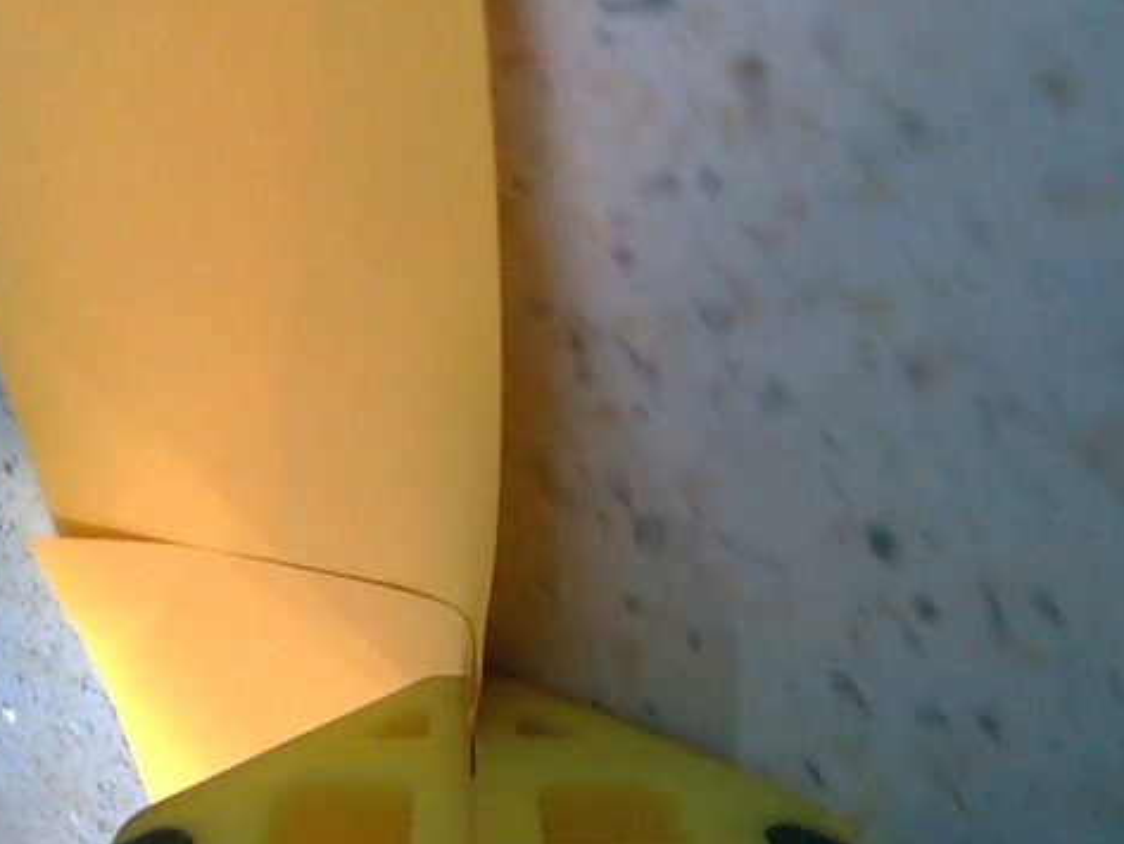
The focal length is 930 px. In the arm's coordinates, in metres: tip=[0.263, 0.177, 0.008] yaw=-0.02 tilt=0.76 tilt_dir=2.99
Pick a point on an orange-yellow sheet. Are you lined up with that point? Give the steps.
Orange-yellow sheet: pixel (186, 29)
Where the gripper would land if lowered straight down: (482, 723)
Error right in the picture ~ -0.035 m
Error up in the picture ~ 0.065 m
Picture right, in the arm's axes = (cos(yaw), sin(yaw)) = (cos(-0.02), sin(-0.02)) = (1.000, -0.020)
Picture up, in the arm's axes = (-sin(yaw), cos(yaw)) = (0.020, 1.000)
Move = error right * picture right + error up * picture up = -0.035 * (1.000, -0.020) + 0.065 * (0.020, 1.000) = (-0.034, 0.066) m
Goal = tip + move = (0.263, 0.177) + (-0.034, 0.066) = (0.229, 0.243) m
Distance to move = sqrt((-0.034)**2 + 0.066**2) = 0.074 m
Lined up (within 0.02 m)? 0.074 >= 0.02, so no
